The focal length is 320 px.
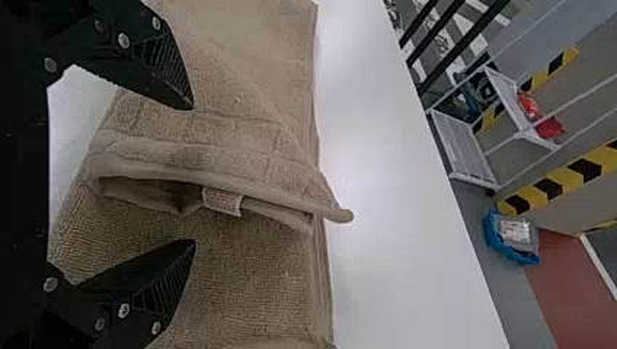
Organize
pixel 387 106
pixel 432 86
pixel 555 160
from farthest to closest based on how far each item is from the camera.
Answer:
pixel 432 86, pixel 555 160, pixel 387 106

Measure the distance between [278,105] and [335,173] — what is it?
0.272 feet

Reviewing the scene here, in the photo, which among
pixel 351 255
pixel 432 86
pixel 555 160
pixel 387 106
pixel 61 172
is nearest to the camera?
pixel 61 172

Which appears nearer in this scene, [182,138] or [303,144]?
[182,138]

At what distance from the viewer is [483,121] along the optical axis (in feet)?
7.220

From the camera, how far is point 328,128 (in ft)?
1.100

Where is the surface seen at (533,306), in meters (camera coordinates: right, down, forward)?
(1.125, 0.681, 1.599)

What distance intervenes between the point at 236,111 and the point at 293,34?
176mm

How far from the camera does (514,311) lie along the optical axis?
1.508 meters

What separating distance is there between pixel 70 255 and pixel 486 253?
1.862 meters

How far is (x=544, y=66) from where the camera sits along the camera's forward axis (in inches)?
75.29

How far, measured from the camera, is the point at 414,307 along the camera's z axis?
10.08 inches

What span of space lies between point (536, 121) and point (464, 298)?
5.170ft

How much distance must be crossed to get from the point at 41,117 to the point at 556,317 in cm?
217.6

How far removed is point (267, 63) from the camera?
1.040 feet

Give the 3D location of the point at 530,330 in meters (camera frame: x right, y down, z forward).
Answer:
(1.033, 0.751, 1.488)

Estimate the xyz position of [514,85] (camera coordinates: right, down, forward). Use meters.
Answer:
(1.206, -0.529, 1.878)

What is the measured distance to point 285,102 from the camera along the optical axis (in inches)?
11.61

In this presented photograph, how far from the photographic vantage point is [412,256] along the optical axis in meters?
0.287

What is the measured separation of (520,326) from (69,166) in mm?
1847

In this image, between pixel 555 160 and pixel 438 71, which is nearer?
pixel 555 160

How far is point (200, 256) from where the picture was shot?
0.666ft

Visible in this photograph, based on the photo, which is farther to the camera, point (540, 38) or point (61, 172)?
point (540, 38)
